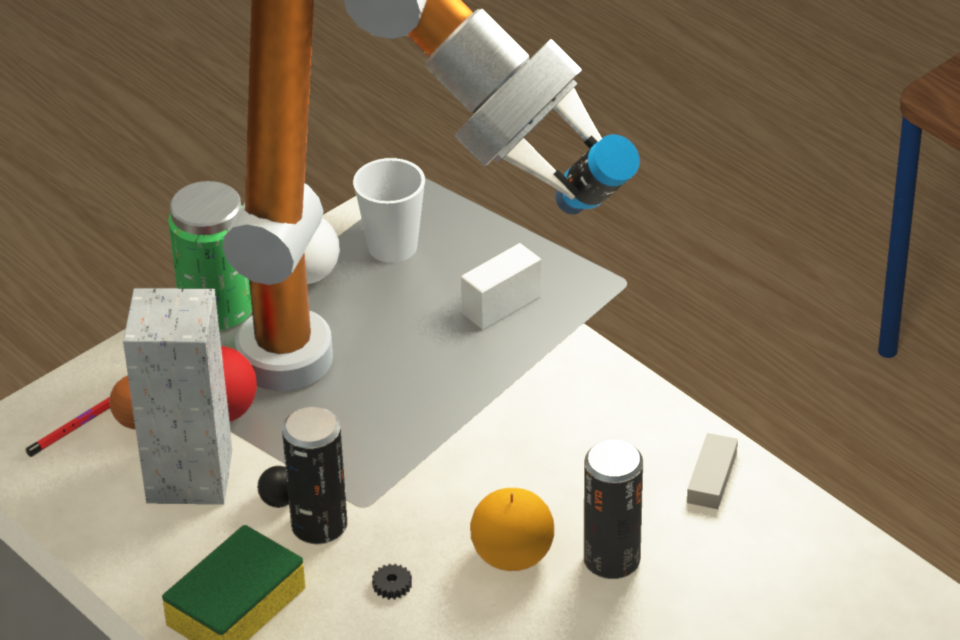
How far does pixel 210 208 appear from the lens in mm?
2692

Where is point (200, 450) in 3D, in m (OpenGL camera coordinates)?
(-0.260, -0.121, -2.538)

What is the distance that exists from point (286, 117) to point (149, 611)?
46.7cm

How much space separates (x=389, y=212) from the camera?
2.787 m

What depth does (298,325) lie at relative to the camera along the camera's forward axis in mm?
2675

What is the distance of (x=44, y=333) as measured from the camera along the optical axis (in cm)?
402.1

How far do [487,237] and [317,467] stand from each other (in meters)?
0.481

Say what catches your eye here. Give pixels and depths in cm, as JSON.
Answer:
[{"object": "block", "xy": [501, 286], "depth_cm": 274.5}, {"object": "box", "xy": [178, 395], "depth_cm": 249.2}]

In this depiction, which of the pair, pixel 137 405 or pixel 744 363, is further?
pixel 744 363

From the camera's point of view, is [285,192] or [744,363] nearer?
[285,192]

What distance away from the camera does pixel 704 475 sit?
257.6 cm

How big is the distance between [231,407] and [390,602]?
0.896ft

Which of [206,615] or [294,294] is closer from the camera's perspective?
[206,615]

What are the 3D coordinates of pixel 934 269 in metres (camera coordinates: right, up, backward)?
(0.681, 0.076, -4.089)

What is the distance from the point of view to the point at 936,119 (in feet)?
11.859

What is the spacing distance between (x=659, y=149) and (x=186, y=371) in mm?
1952

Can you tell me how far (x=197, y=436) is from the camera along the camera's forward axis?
252.6cm

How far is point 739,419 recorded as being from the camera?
3856 millimetres
